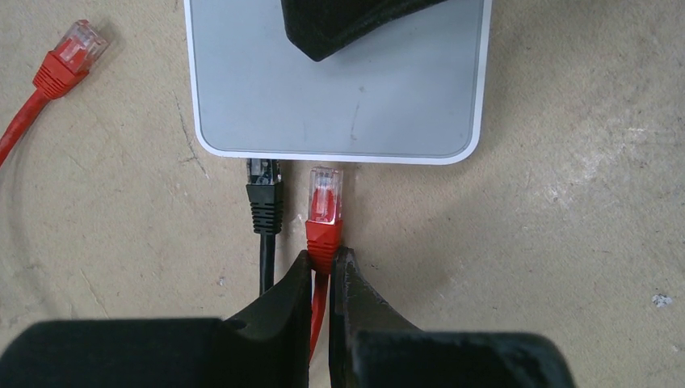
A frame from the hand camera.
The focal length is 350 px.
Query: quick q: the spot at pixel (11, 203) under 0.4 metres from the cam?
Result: Yes
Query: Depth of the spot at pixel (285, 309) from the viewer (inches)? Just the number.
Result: 3
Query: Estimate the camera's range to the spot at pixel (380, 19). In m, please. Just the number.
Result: 0.09
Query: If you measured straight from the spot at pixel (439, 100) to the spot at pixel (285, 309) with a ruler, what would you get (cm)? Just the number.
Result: 8
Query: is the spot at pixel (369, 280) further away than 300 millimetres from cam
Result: No
